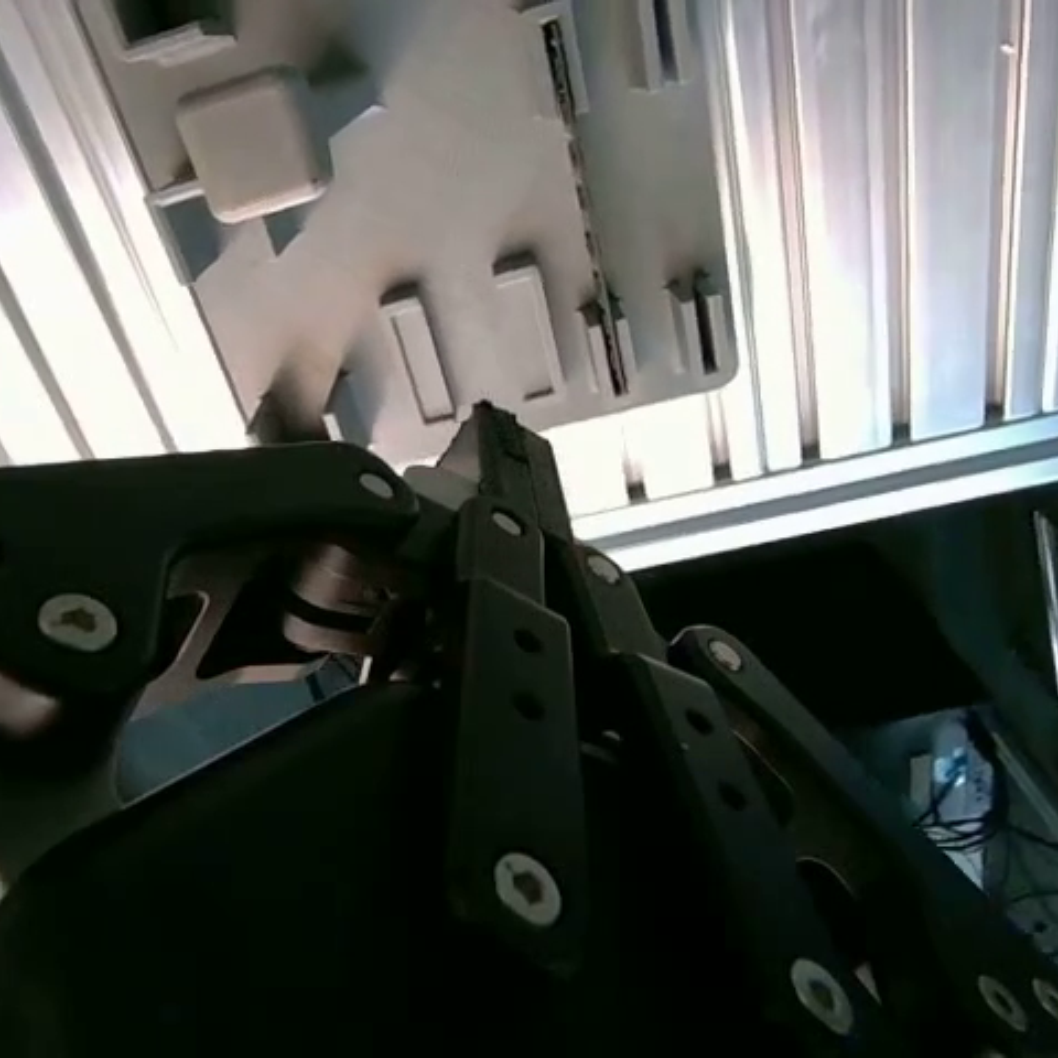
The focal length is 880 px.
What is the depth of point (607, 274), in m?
0.35
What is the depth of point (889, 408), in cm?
38.1
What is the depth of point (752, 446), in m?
0.39
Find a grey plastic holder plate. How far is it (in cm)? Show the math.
Position in the image: (411, 296)
Edges: (162, 230), (721, 230)
Apparent span = 721 - 162 = 559 px
Actual span ≈ 21.0 cm
Depth = focal length * actual span / apparent span = 880 * 21.0 / 559 = 33.1 cm
